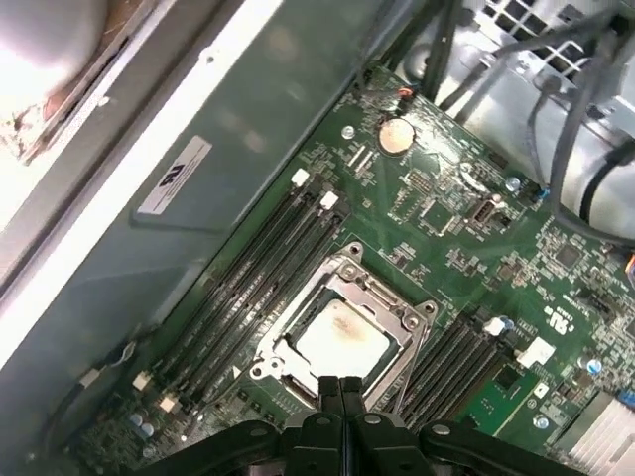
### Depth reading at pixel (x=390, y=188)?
Roughly 23.3 centimeters from the viewpoint.

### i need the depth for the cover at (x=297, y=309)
Roughly 23.3 centimeters from the viewpoint.

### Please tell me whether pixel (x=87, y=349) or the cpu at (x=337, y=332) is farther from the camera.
Probably the cpu at (x=337, y=332).

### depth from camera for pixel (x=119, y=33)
It's roughly 25.3 centimeters from the lens.

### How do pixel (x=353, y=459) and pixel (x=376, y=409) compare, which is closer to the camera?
Pixel (x=353, y=459) is the nearer one.

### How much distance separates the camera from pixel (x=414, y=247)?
It's about 23.2 centimeters away.

